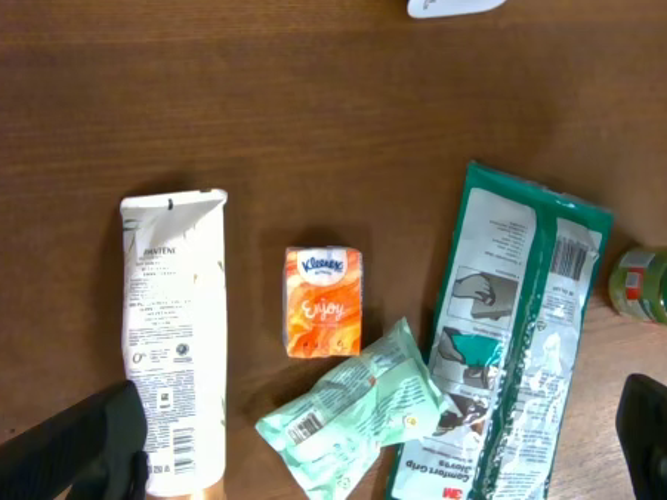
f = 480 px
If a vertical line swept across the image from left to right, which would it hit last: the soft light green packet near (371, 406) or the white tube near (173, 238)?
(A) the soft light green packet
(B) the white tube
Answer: A
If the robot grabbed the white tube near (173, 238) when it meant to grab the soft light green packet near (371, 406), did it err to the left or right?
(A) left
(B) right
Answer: A
